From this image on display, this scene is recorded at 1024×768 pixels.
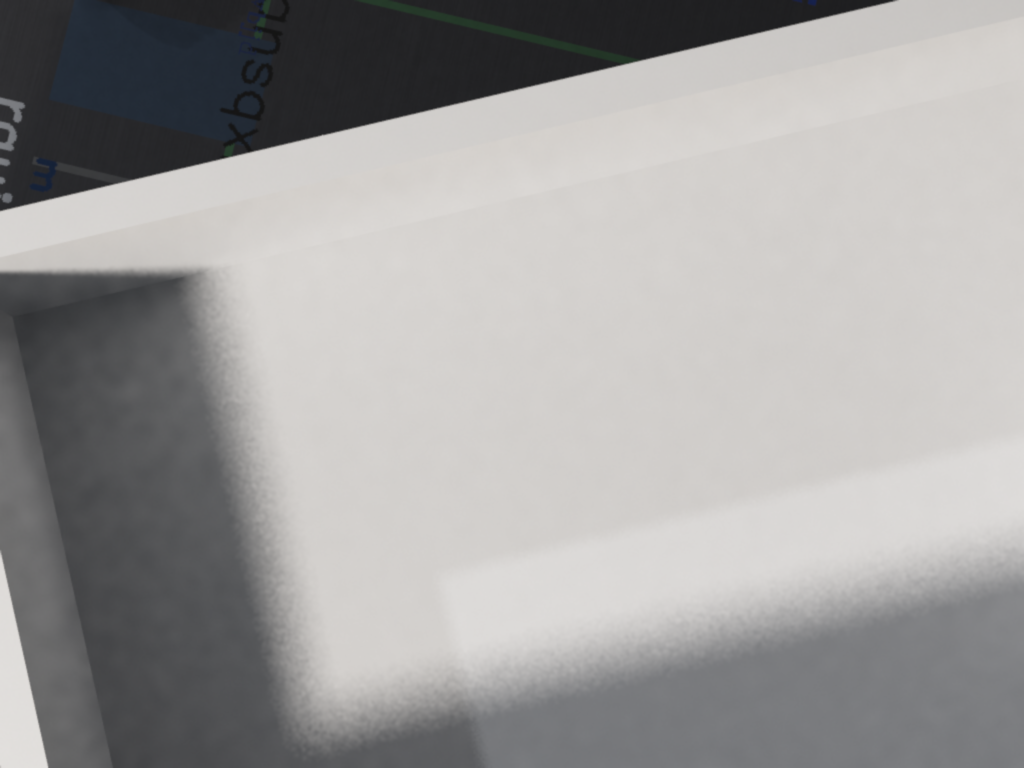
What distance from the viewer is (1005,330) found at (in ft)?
1.677

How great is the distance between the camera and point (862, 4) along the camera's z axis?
52.0 centimetres

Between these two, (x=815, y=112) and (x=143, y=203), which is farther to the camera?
(x=815, y=112)

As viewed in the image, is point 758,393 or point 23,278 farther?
point 758,393

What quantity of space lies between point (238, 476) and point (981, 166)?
15.9 centimetres

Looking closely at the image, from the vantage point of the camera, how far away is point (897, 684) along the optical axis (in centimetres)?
50.5

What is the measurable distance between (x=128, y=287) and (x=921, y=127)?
159mm

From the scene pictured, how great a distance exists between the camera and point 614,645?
0.505 meters

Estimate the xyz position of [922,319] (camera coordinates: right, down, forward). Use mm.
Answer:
(81, -13, 511)

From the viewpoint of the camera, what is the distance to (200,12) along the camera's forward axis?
52.0 centimetres

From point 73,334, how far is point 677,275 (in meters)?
0.119

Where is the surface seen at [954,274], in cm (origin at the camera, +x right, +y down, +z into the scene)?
(8.7, -2.2, 51.2)

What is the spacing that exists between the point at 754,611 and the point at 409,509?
7.0cm

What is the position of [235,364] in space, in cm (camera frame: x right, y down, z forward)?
(-5.4, -0.4, 51.0)

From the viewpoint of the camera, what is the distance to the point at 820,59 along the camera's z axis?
0.448m

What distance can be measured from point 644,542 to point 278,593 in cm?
7.2

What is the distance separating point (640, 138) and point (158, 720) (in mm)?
146

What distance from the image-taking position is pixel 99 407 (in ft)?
1.671

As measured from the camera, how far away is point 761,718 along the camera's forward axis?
504 mm

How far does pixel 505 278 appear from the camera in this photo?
512 millimetres
